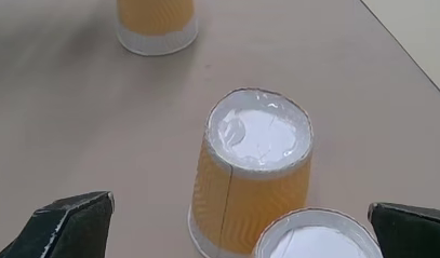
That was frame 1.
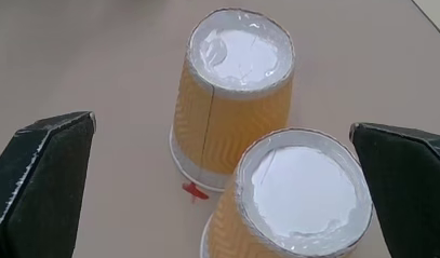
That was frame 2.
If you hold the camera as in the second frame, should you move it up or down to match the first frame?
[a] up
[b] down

[a] up

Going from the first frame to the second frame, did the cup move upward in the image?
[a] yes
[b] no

[a] yes

